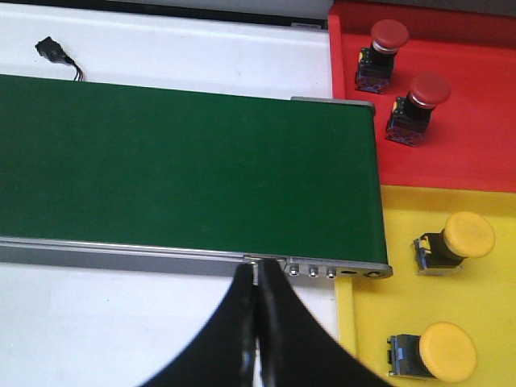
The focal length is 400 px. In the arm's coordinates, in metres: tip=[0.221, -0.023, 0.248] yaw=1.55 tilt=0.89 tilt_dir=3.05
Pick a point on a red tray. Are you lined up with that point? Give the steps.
Red tray: at (466, 152)
Where the gripper would land if it went straight down: (241, 371)
Error right in the picture ≈ 0.242 m
Error up in the picture ≈ 0.212 m
Picture right, in the arm's axes = (cos(yaw), sin(yaw)) = (cos(1.55), sin(1.55)) = (0.021, 1.000)
Picture up, in the arm's axes = (-sin(yaw), cos(yaw)) = (-1.000, 0.021)
Move = error right × picture right + error up × picture up = 0.242 × (0.021, 1.000) + 0.212 × (-1.000, 0.021) = (-0.207, 0.246) m
New position = tip + move = (0.221, -0.023) + (-0.207, 0.246) = (0.014, 0.223) m
Length of the move = √((-0.207)² + 0.246²) = 0.322 m
Lined up (within 0.02 m)? 0.322 ≥ 0.02, so no
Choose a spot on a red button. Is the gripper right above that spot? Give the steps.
Red button: at (389, 32)
Where the gripper would land if it went straight down: (241, 371)
Error right in the picture ≈ 0.146 m
Error up in the picture ≈ 0.301 m
Picture right, in the arm's axes = (cos(yaw), sin(yaw)) = (cos(1.55), sin(1.55)) = (0.021, 1.000)
Picture up, in the arm's axes = (-sin(yaw), cos(yaw)) = (-1.000, 0.021)
Move = error right × picture right + error up × picture up = 0.146 × (0.021, 1.000) + 0.301 × (-1.000, 0.021) = (-0.298, 0.152) m
New position = tip + move = (0.221, -0.023) + (-0.298, 0.152) = (-0.077, 0.129) m
Length of the move = √((-0.298)² + 0.152²) = 0.335 m
Lined up (within 0.02 m)? 0.335 ≥ 0.02, so no
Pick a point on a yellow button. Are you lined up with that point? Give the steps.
Yellow button: at (447, 348)
Where the gripper would land if it went straight down: (241, 371)
Error right in the picture ≈ 0.134 m
Error up in the picture ≈ 0.006 m
Picture right, in the arm's axes = (cos(yaw), sin(yaw)) = (cos(1.55), sin(1.55)) = (0.021, 1.000)
Picture up, in the arm's axes = (-sin(yaw), cos(yaw)) = (-1.000, 0.021)
Move = error right × picture right + error up × picture up = 0.134 × (0.021, 1.000) + 0.006 × (-1.000, 0.021) = (-0.003, 0.134) m
New position = tip + move = (0.221, -0.023) + (-0.003, 0.134) = (0.218, 0.111) m
Length of the move = √((-0.003)² + 0.134²) = 0.134 m
Lined up (within 0.02 m)? 0.134 ≥ 0.02, so no
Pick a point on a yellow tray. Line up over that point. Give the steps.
Yellow tray: at (476, 298)
Where the gripper would land if it went straight down: (241, 371)
Error right in the picture ≈ 0.210 m
Error up in the picture ≈ 0.057 m
Picture right, in the arm's axes = (cos(yaw), sin(yaw)) = (cos(1.55), sin(1.55)) = (0.021, 1.000)
Picture up, in the arm's axes = (-sin(yaw), cos(yaw)) = (-1.000, 0.021)
Move = error right × picture right + error up × picture up = 0.210 × (0.021, 1.000) + 0.057 × (-1.000, 0.021) = (-0.053, 0.211) m
New position = tip + move = (0.221, -0.023) + (-0.053, 0.211) = (0.168, 0.188) m
Length of the move = √((-0.053)² + 0.211²) = 0.218 m
Lined up to begin with (within 0.02 m)? 0.218 ≥ 0.02, so no
